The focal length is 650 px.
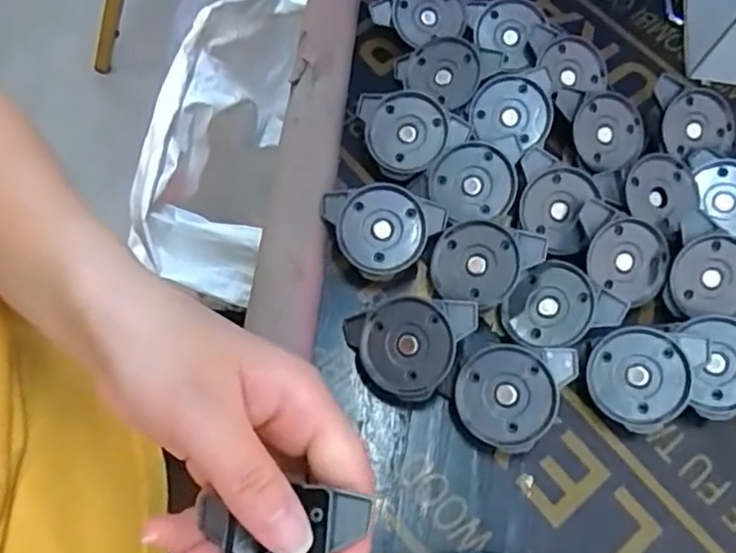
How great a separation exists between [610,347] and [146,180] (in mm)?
358

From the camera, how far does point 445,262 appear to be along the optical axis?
31.4 centimetres

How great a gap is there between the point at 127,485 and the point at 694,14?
47.0 centimetres

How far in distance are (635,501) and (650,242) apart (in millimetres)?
119

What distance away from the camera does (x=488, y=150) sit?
0.32 metres

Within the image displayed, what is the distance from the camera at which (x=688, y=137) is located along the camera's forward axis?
13.81 inches

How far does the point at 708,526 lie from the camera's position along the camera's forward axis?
0.28 m

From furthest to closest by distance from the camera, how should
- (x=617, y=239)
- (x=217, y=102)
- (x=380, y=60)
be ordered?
(x=217, y=102) → (x=380, y=60) → (x=617, y=239)

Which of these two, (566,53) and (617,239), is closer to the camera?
(617,239)

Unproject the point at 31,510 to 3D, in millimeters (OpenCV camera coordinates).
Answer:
(-161, 112, 311)

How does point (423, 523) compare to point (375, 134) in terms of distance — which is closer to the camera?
point (423, 523)

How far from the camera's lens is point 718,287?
0.31 meters

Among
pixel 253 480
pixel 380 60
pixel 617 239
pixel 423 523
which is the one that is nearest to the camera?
pixel 253 480

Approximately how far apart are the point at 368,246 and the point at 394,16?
15.1cm

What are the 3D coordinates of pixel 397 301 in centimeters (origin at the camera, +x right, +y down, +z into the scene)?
(1.3, 1.1, 29.0)

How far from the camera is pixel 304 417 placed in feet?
0.73

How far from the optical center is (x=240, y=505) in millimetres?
208

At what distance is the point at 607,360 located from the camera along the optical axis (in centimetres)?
29.2

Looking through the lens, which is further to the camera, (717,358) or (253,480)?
(717,358)

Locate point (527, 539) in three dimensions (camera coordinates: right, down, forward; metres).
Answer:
(0.067, 0.111, 0.273)

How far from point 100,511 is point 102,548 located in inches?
0.69

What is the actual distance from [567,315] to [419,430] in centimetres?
8.6

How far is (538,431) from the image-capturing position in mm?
275
